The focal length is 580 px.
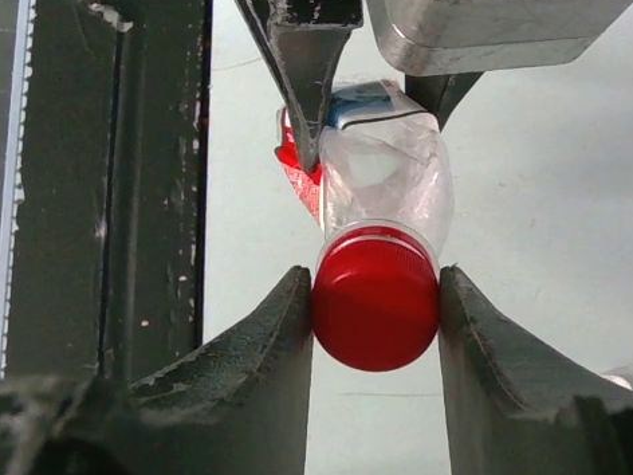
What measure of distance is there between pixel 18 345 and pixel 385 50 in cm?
38.2

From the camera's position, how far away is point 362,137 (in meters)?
0.208

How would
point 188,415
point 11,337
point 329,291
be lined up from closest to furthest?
point 188,415, point 329,291, point 11,337

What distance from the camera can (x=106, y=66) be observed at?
424mm

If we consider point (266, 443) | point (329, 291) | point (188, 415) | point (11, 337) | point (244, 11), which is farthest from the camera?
point (11, 337)

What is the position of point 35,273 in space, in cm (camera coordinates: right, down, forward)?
(-18.6, 2.3, 40.9)

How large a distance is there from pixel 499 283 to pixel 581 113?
0.501ft

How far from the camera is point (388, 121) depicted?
0.206 m

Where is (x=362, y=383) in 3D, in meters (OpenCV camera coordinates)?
(0.034, 0.102, 0.411)

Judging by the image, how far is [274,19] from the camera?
0.445 ft

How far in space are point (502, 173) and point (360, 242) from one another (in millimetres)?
324

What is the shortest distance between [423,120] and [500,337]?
0.129m

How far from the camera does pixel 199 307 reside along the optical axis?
1.360 feet

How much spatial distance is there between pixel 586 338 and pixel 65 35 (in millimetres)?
441

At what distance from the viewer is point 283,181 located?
424 mm

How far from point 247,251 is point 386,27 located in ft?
1.086

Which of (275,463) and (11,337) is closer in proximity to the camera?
(275,463)

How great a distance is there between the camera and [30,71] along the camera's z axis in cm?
42.3

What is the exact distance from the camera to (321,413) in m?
0.408

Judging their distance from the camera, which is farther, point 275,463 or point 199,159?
point 199,159

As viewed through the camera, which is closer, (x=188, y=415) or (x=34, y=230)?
(x=188, y=415)

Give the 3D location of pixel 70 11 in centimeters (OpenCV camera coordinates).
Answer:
(-17.6, -16.4, 42.7)

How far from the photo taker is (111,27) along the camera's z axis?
0.427 metres
